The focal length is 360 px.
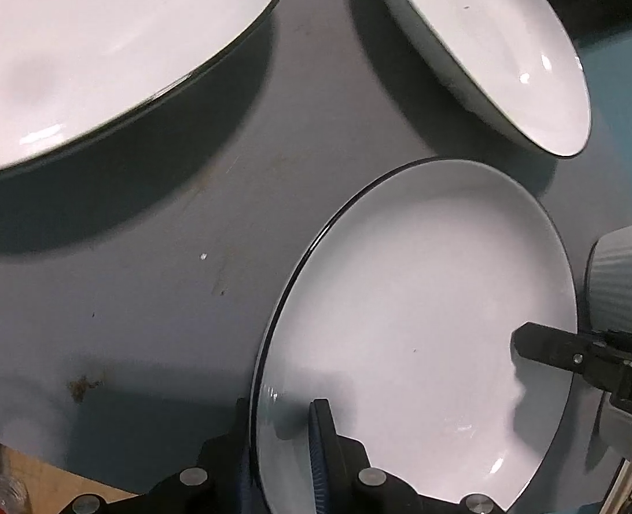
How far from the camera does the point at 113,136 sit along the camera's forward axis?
0.328 feet

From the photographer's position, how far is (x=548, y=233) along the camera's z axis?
0.14 m

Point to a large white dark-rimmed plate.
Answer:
(62, 41)

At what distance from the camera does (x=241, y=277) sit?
0.382ft

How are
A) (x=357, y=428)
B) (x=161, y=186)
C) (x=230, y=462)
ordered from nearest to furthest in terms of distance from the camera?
1. (x=230, y=462)
2. (x=161, y=186)
3. (x=357, y=428)

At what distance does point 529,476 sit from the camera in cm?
13.7

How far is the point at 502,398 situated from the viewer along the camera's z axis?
15.7 centimetres

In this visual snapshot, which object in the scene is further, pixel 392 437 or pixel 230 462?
pixel 392 437

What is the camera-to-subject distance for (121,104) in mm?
77

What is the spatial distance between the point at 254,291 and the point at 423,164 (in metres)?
0.07

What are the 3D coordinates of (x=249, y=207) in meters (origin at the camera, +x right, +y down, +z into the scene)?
(-0.022, -0.017, 0.118)

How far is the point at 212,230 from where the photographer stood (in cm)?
11.3

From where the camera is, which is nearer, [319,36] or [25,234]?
[25,234]

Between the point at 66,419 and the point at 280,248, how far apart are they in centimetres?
9.7

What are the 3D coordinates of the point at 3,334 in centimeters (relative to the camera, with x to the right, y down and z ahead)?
(-10.4, 2.1, 8.2)

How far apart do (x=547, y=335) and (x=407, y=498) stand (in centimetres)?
12.1

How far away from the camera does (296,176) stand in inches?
4.90

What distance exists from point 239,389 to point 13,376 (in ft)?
0.27
